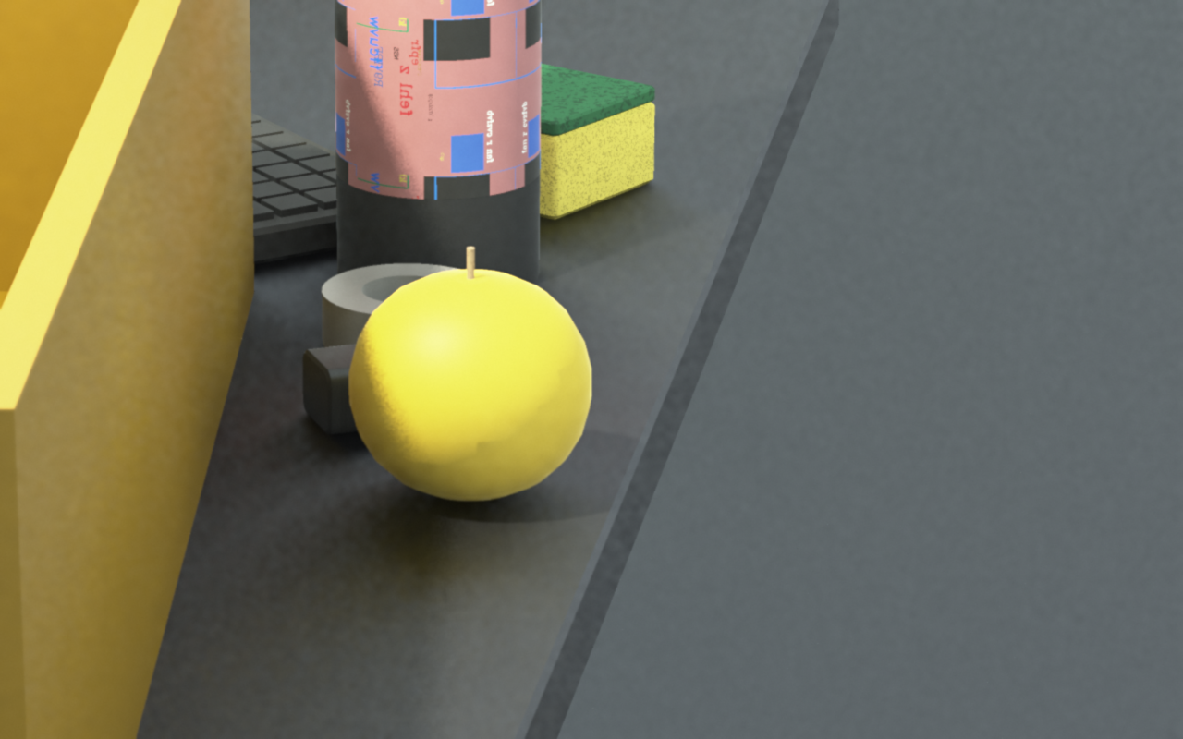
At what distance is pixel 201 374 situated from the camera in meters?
1.314

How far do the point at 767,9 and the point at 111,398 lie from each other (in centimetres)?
89.5

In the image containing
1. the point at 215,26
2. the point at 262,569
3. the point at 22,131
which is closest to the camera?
the point at 262,569

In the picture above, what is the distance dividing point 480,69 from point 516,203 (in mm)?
56

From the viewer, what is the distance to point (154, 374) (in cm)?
117.6

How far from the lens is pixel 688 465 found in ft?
12.469

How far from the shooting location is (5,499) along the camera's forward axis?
89.9cm

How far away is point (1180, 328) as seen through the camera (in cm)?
419.3

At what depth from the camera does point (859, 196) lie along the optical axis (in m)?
4.622

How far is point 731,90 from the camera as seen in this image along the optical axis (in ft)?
5.868

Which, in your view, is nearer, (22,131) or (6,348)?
(6,348)

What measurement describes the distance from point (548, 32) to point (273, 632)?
2.333 ft

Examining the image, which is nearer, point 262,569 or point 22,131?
point 262,569

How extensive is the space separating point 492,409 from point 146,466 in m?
0.152

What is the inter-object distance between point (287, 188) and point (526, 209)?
116mm

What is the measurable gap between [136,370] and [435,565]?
0.165m

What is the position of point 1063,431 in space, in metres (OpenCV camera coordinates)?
(0.449, 0.059, 3.897)

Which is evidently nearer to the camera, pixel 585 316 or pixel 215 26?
pixel 215 26

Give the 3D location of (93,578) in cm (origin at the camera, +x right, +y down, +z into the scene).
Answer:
(-12.6, 5.3, 103.8)

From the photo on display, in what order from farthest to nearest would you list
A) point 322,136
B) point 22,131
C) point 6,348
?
point 322,136 → point 22,131 → point 6,348

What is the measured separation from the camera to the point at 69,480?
0.988m

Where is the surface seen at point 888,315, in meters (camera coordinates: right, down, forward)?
(0.306, -0.056, 4.222)

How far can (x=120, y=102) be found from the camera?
112.8 centimetres
